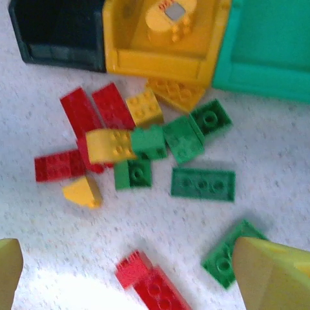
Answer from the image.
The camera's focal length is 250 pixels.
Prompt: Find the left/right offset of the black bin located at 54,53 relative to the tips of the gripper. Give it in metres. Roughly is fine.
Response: Should be 0.09 metres to the left.

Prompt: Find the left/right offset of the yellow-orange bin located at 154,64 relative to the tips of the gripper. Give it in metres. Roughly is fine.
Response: Should be 0.03 metres to the right.

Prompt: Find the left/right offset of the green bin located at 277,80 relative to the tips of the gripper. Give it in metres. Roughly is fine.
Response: Should be 0.15 metres to the right.

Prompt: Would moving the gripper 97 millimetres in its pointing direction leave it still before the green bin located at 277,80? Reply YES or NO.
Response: YES

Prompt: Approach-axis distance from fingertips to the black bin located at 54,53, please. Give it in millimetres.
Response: It's 269 millimetres.

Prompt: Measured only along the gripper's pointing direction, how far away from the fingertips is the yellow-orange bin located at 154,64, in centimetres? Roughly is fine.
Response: Looks like 23 centimetres.

